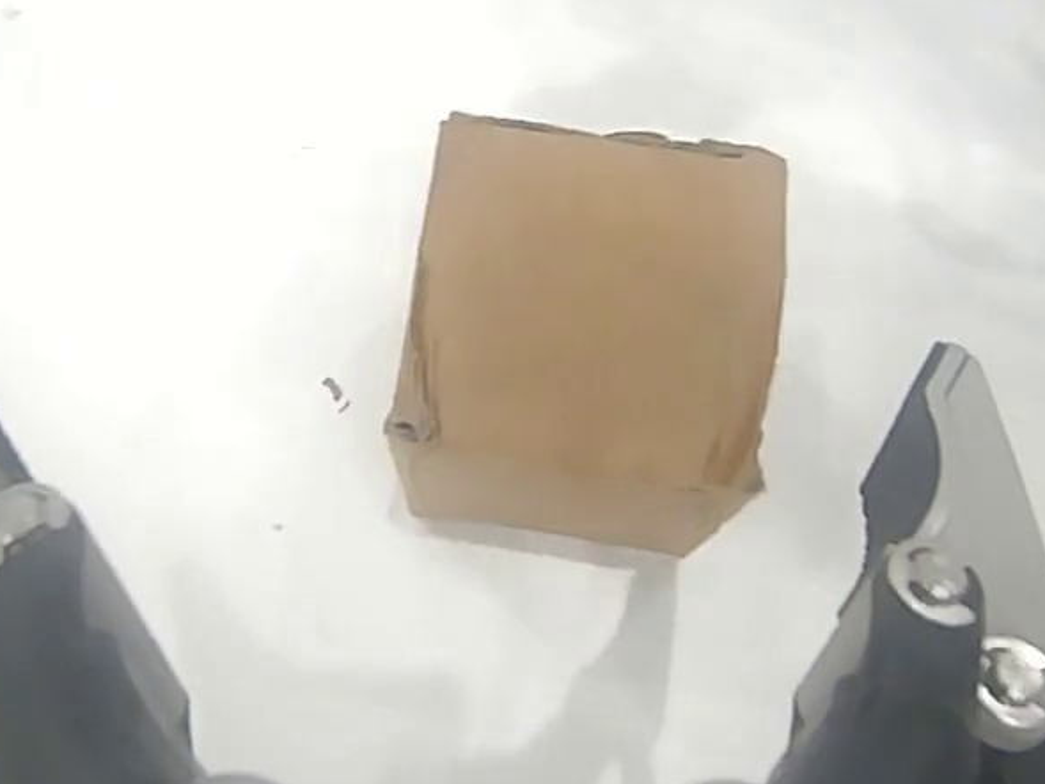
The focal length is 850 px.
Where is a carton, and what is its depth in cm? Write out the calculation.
Pixel: (605, 314)
Edge pixels: (409, 312), (775, 360)
Apparent size = √((775 - 409)² + (360 - 312)²) = 369 px
Actual size ≈ 7.4 cm
Depth = focal length × actual size / apparent size = 850 × 7.4 / 369 = 17.0 cm
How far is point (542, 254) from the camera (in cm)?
18.0
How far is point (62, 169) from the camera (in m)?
0.306
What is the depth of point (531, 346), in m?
0.175
